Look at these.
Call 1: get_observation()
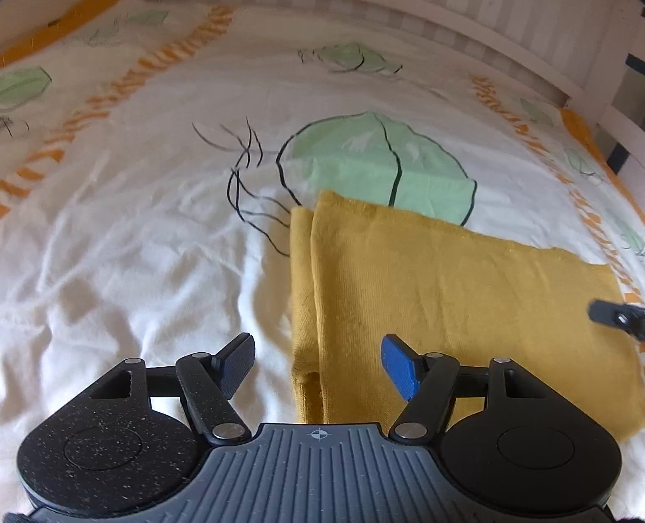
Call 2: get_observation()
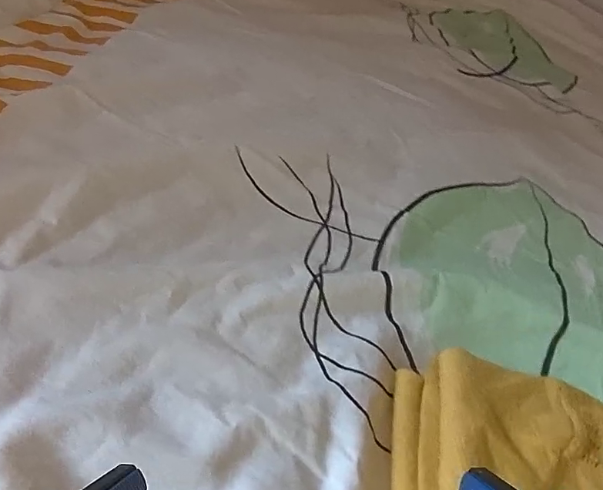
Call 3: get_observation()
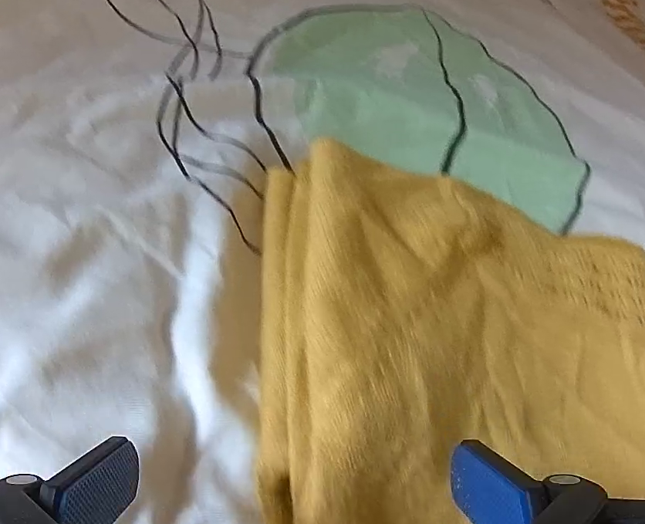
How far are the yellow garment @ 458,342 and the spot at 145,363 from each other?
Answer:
11.0 centimeters or so.
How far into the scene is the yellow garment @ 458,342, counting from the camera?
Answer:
20.5 centimeters, roughly.
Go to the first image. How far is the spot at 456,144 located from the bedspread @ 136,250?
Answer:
About 43.4 centimeters apart.
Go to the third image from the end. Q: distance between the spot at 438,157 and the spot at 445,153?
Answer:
roughly 2.3 centimeters
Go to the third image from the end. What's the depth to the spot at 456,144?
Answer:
Estimated at 41.2 centimeters.
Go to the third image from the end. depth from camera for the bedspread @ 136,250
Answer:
The camera is 19.0 centimeters from the bedspread @ 136,250.
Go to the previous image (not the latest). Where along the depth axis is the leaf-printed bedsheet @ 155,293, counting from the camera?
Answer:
About 26.5 centimeters from the camera.
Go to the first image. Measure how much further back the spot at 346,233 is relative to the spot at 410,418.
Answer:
18.1 centimeters behind.
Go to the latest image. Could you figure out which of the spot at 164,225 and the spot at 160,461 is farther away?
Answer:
Looks like the spot at 164,225.
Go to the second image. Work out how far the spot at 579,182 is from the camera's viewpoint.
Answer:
Roughly 51.0 centimeters.
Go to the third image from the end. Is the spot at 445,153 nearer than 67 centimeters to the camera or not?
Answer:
yes
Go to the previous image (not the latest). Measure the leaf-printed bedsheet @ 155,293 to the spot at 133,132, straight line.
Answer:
That's roughly 13.3 centimeters.
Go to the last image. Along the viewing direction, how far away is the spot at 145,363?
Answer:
About 17.9 centimeters from the camera.
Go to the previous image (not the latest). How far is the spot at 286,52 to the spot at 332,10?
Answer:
Roughly 16.1 centimeters.
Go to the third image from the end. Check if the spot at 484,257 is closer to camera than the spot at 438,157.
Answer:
yes
